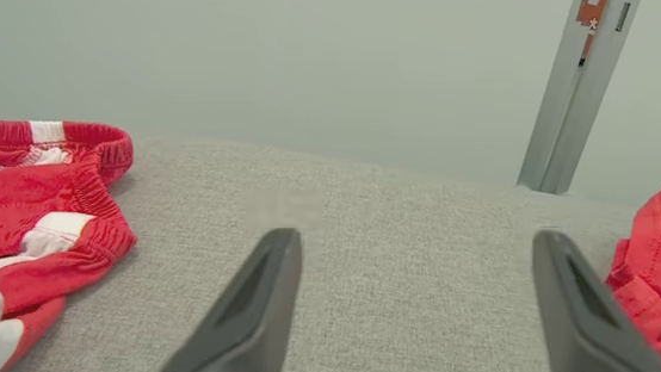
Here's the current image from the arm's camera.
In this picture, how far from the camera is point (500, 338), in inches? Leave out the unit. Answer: 11.4
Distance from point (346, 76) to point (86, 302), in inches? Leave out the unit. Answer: 20.7
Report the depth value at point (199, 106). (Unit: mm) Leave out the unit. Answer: 799
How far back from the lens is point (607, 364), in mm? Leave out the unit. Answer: 71
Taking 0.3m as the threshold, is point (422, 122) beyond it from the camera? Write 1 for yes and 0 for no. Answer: 1
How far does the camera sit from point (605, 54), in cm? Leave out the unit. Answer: 70.3
